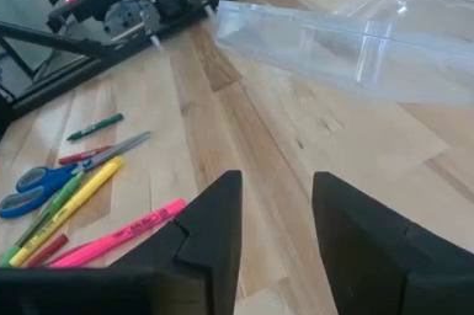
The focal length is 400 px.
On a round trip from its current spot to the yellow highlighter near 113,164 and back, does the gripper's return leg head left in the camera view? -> no
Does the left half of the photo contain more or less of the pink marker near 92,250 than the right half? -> more
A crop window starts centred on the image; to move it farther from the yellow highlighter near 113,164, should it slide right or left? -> right
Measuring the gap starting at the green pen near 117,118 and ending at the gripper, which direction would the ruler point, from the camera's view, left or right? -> right
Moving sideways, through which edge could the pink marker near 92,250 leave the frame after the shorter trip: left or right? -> left
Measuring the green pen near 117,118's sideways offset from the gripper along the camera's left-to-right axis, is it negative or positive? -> negative
